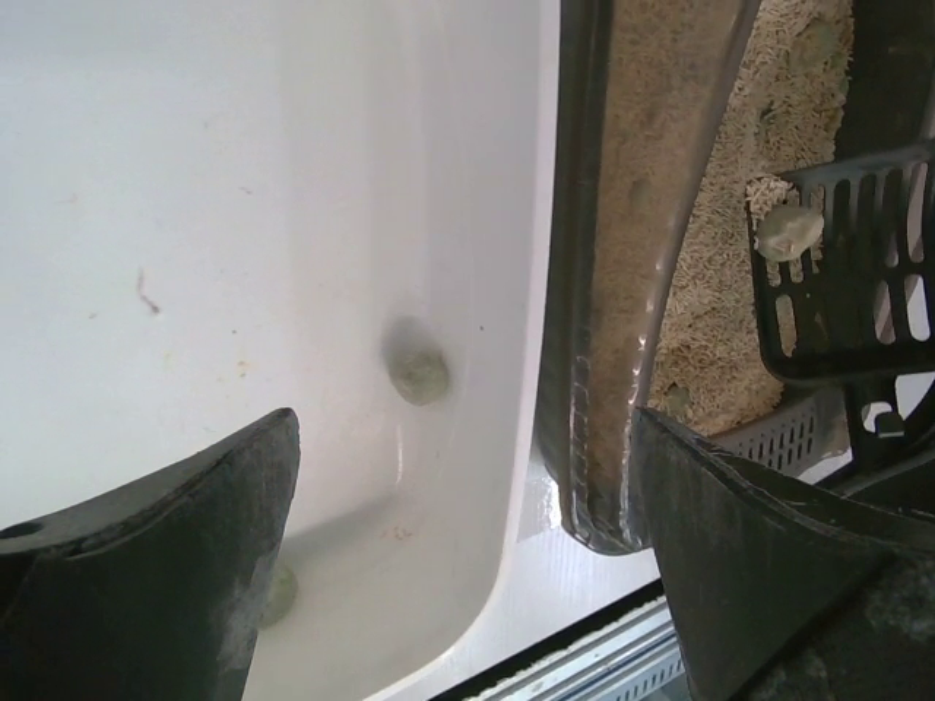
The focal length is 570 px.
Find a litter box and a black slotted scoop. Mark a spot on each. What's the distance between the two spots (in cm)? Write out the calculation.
Litter box: pixel (894, 35), depth ≈ 33.4 cm
Black slotted scoop: pixel (836, 324), depth ≈ 30.3 cm
Gap in the image plane ≈ 18.1 cm
Depth gap = 33.4 - 30.3 = 3.1 cm
Straight-line distance = sqrt(gap in the image plane^2 + depth gap^2) = sqrt(18.1^2 + 3.1^2) = 18.4 cm
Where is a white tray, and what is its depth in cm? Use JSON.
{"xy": [294, 175], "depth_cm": 24.2}
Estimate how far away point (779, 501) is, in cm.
8.4
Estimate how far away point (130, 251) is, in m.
0.22
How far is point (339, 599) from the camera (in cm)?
30.4
